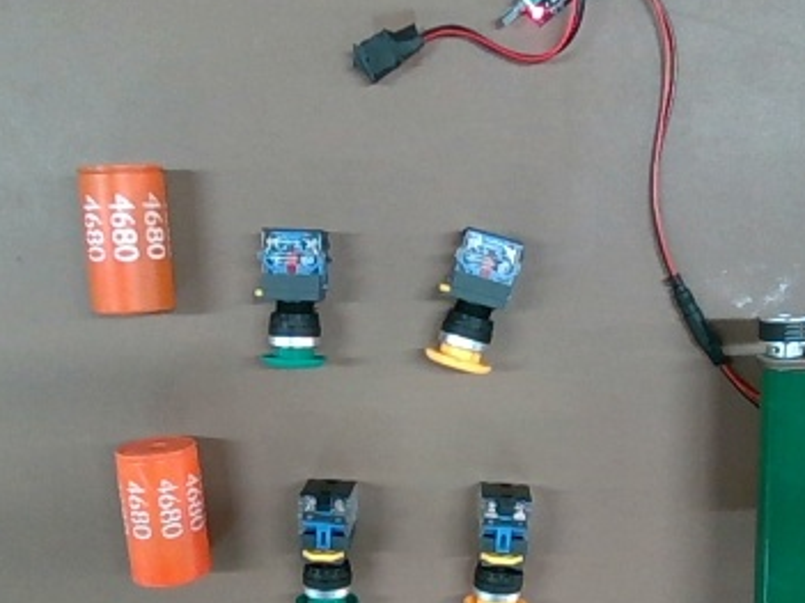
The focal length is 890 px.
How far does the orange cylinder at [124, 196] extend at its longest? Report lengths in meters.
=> ~0.078 m
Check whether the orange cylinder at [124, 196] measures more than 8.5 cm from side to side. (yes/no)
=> no
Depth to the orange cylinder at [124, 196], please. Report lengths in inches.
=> ~18.6 in
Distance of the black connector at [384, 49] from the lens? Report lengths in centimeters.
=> ~48.0 cm
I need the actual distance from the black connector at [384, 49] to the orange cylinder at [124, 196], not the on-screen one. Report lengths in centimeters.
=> ~16.0 cm
